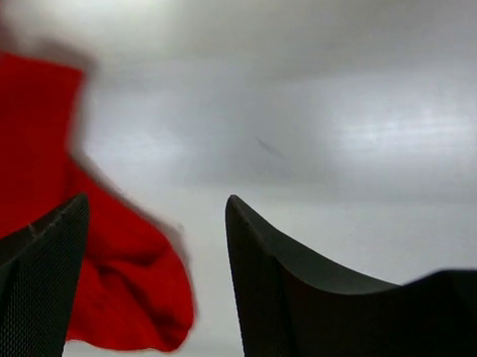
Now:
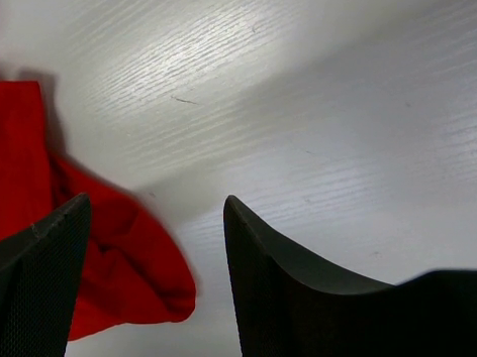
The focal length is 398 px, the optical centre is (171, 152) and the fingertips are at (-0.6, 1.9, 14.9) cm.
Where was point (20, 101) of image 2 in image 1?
[48, 87]
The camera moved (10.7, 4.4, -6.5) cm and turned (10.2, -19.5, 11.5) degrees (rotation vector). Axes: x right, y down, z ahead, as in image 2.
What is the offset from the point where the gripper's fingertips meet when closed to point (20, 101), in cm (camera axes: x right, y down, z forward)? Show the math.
In image 1: (48, 87)
Lens distortion: small
Corrected for the turn = (48, 87) rotated by (-10.2, 19.5, -11.5) degrees = (184, 171)
Shift in x = 184 - 20 = 164 px
Pixels from centre = 184 - 171 = 13 px
Depth = (focal length * move right - pixels from centre * move ahead) / shift = (398 * 10.7 - 13 * (-6.5)) / 164 = (4258.6 - (-84.5)) / 164 = 4343.1 / 164 = 26.5 cm
Right of the camera = (x - centre x) * depth / focal length = (20 - 171) * 26.5 / 398 = -10.1 cm
Down from the camera = (y - centre y) * depth / focal length = (101 - 152) * 26.5 / 398 = -3.4 cm
From the fingertips = (right, down, depth) - fingertips = (-10.1, -3.4, 26.5) - (-0.6, 1.9, 14.9) = (-9.5, -5.3, 11.6) cm
Between the fingers? no
